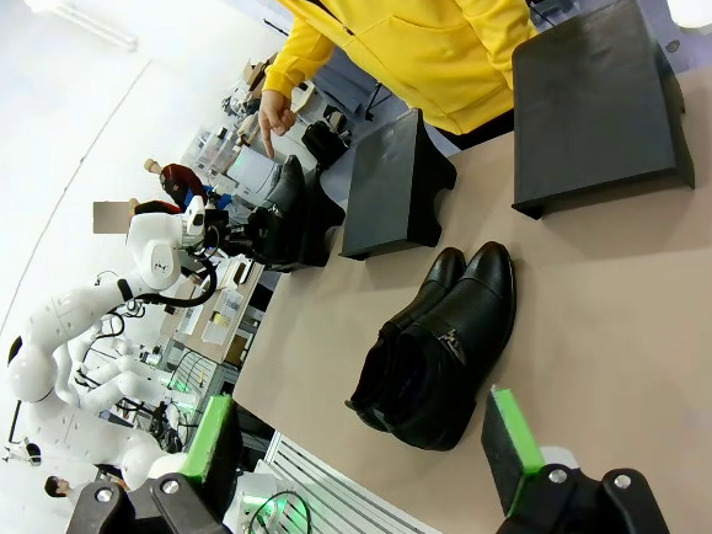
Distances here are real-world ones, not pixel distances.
The distance from the point at (686, 78) to the point at (653, 394) is 39 centimetres.
Out of the point at (387, 533) and the point at (191, 111), closest to the camera is the point at (387, 533).
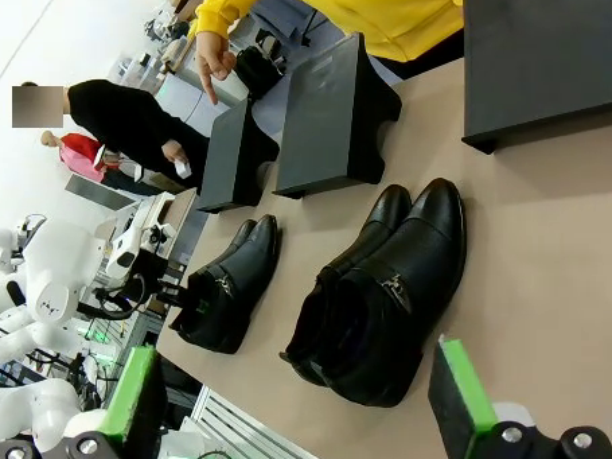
The distance from the point at (334, 432) to the point at (369, 198) is 34 centimetres.
Out of the point at (178, 34) and the point at (217, 249), closest to the camera is the point at (217, 249).
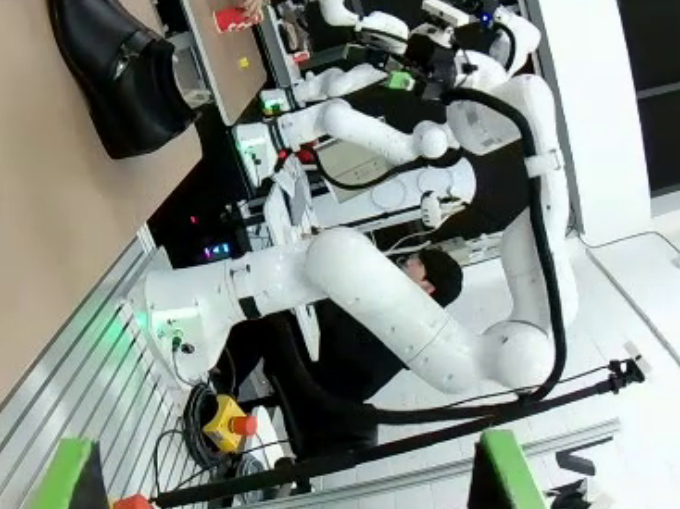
The distance from the point at (662, 69) to the point at (432, 345) is 348 centimetres.
Out of the point at (197, 235) and the point at (662, 69), closest to the camera is the point at (197, 235).
